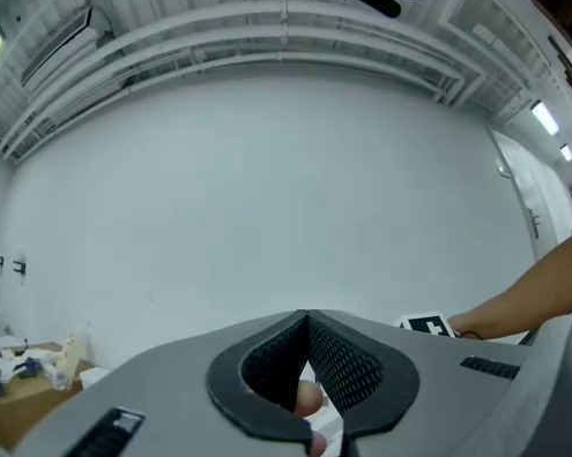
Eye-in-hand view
Can you tell if the bare wall at (x=274, y=185) is more than 1000 millimetres away from the camera? If it isn't there, say 'skip'. no
Work out whether point (x=150, y=160) or point (x=444, y=121) is the more distant one. point (x=444, y=121)
